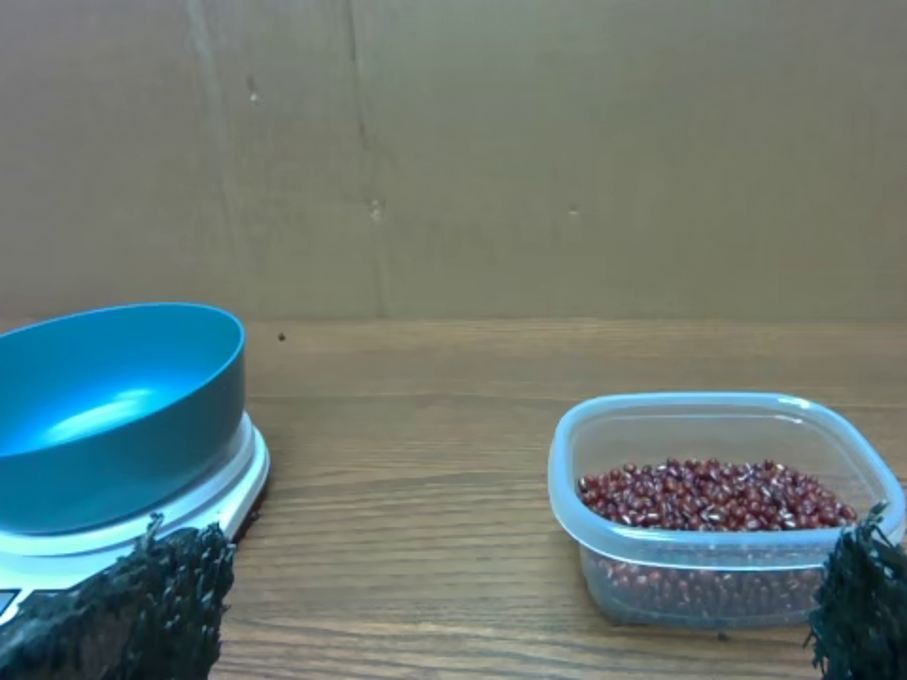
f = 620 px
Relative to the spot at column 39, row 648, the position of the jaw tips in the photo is higher.
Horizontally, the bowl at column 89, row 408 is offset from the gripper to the left.
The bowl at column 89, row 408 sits 39.2 cm from the camera.
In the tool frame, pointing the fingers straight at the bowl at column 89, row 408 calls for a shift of 28.7 cm to the left and 13.4 cm down.
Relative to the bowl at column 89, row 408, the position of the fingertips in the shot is lower.
